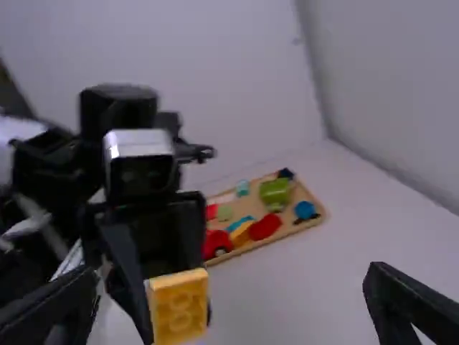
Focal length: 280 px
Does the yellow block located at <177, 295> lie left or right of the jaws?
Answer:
It's left for the yellow block located at <177, 295>.
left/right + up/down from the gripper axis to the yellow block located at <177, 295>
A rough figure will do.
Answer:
Move 3 cm to the left and 5 cm down.
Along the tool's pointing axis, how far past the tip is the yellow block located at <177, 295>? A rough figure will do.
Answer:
Around 4 cm to go.
